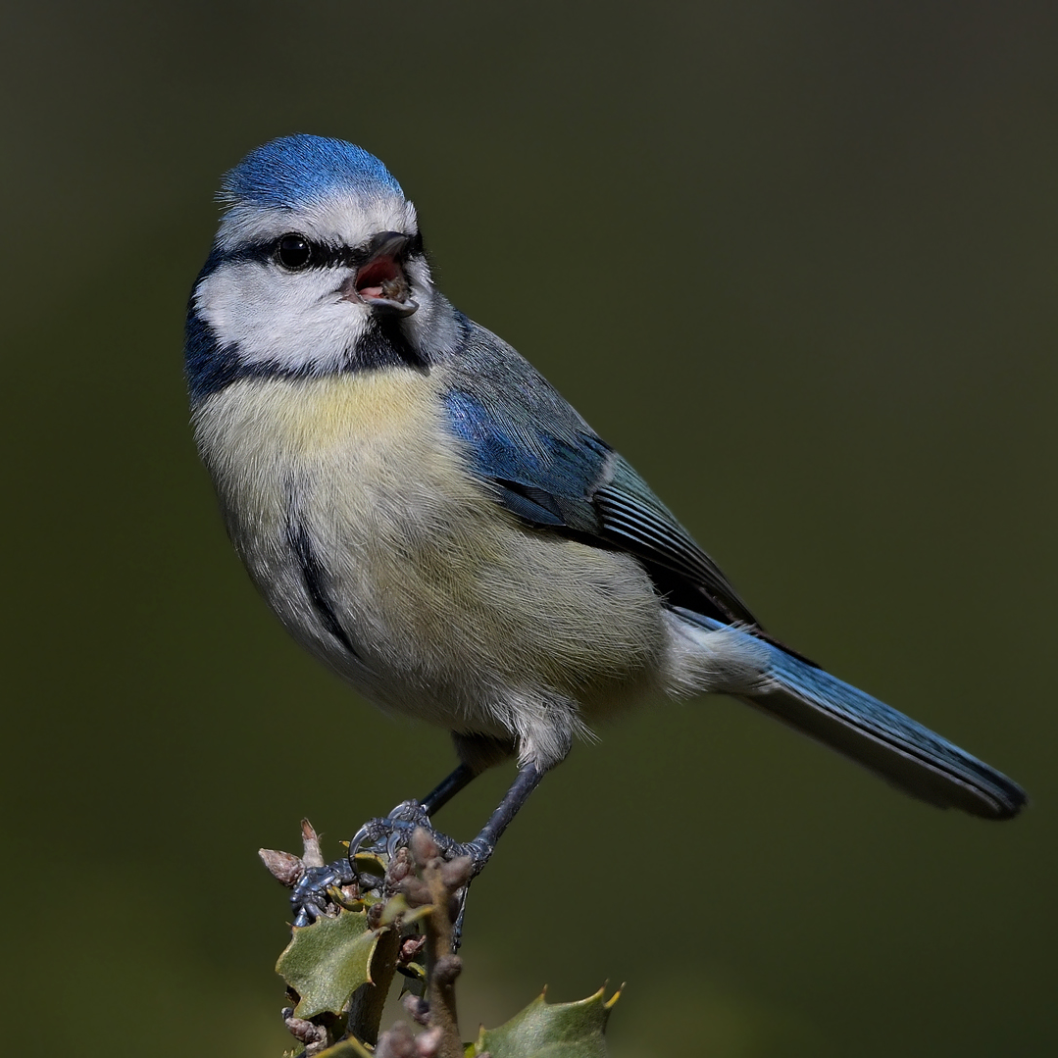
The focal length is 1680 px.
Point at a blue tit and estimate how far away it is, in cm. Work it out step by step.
Pixel: (468, 509)
Endpoints: (203, 272), (1010, 815)
Apparent span = √((1010 - 203)² + (815 - 272)²) = 973 px
Physical span ≈ 10.8 cm
Distance from the camera = focal length × physical span / apparent span = 1680 × 10.8 / 973 = 18.6 cm
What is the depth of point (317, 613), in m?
0.181
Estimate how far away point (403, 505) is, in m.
0.178
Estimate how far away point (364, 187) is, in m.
0.184
